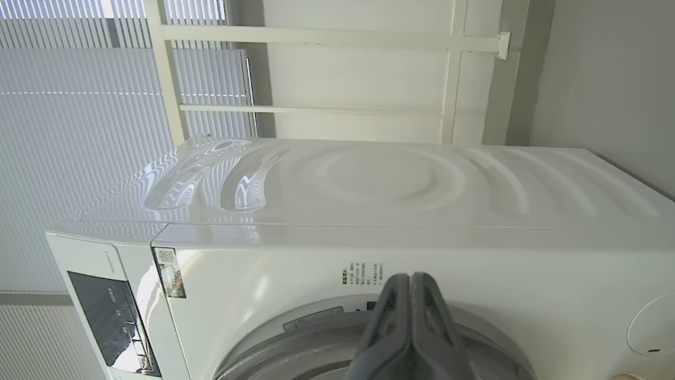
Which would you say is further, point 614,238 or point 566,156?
point 566,156

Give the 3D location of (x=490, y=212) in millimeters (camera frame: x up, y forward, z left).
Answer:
(-28, 478, -195)

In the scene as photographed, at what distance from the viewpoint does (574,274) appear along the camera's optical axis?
40.4 cm

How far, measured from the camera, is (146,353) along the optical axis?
51.1cm

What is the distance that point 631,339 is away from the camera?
42.8 cm

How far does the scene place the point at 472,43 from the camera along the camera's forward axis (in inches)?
41.09

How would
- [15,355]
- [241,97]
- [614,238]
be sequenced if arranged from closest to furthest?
[614,238]
[241,97]
[15,355]

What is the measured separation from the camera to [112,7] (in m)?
1.230

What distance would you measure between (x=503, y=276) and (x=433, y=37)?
0.819 metres

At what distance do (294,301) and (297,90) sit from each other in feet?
2.770

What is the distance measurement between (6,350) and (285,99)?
1641mm

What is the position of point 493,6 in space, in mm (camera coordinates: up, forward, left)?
(516, 1084, -439)

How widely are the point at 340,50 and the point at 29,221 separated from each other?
4.094ft

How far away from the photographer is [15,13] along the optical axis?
1267 mm

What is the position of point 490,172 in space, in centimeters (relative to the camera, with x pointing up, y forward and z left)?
(2.8, 60.0, -24.4)

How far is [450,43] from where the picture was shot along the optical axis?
105.6 centimetres

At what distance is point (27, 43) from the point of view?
1.293 metres

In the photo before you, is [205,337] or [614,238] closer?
[614,238]

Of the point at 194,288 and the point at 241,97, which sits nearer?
the point at 194,288

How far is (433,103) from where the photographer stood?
115.1 centimetres

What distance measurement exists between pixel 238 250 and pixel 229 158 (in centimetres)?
28.3

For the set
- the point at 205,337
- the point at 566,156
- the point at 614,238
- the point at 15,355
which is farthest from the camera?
the point at 15,355

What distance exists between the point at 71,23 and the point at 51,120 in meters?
0.309
